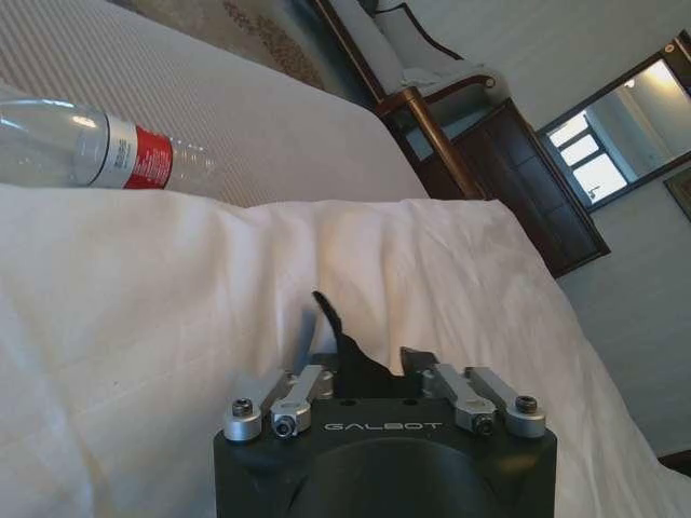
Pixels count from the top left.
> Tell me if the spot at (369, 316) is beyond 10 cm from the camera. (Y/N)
Y
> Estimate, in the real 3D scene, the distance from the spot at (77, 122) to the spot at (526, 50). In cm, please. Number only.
337.2
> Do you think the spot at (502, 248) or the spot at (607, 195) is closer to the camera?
spot at (502, 248)
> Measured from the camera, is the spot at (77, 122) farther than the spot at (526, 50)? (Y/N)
N
